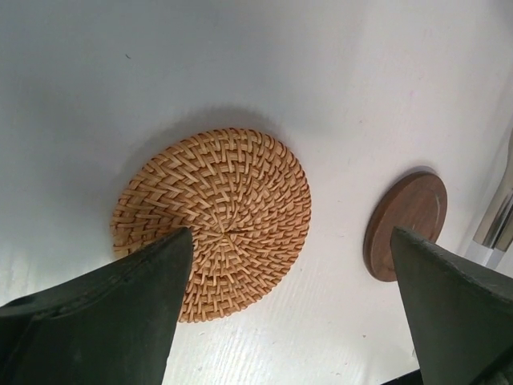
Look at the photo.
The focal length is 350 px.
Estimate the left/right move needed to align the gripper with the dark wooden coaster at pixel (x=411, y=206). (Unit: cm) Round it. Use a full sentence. Seen from the wrist camera, the dark wooden coaster at pixel (x=411, y=206) is offset from the fingertips by 9 cm right.
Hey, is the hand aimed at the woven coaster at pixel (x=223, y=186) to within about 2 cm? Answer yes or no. no
